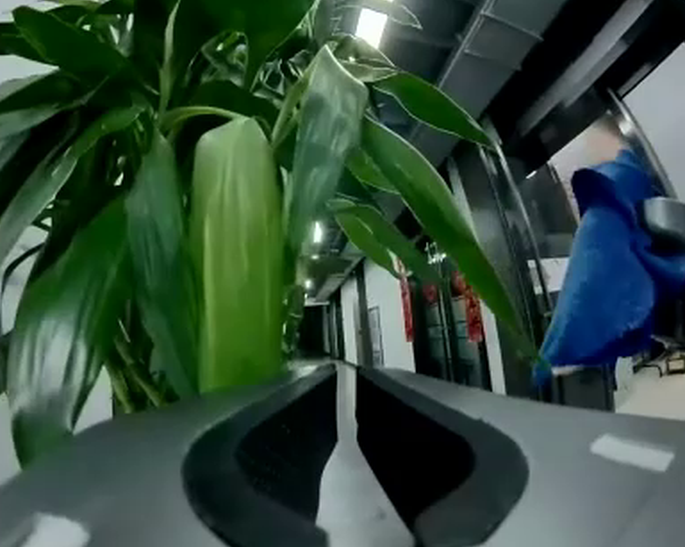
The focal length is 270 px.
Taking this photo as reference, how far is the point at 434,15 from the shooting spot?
1457mm

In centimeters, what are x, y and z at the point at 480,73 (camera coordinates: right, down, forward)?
(114.6, -160.3, 169.3)

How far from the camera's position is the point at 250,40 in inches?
7.68

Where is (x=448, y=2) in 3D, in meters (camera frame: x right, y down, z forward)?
(0.812, -2.003, 1.340)

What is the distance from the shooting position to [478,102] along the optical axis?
2.002 m

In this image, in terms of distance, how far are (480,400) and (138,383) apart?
285 mm

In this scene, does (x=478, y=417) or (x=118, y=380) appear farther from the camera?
(x=118, y=380)

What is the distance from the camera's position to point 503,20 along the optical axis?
47.23 inches

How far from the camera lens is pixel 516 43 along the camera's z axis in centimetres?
135.7

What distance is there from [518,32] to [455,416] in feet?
8.050

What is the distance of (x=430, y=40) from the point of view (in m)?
1.673

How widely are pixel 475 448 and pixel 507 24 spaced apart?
237.3 centimetres

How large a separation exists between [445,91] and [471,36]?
0.555 m

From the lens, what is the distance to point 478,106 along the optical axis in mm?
2055

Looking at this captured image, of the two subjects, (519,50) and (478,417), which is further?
(519,50)

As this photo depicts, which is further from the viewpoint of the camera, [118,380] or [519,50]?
[519,50]

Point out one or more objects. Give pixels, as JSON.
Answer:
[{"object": "broad green leaf", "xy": [239, 253]}]

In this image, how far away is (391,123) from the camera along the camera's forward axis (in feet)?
8.600
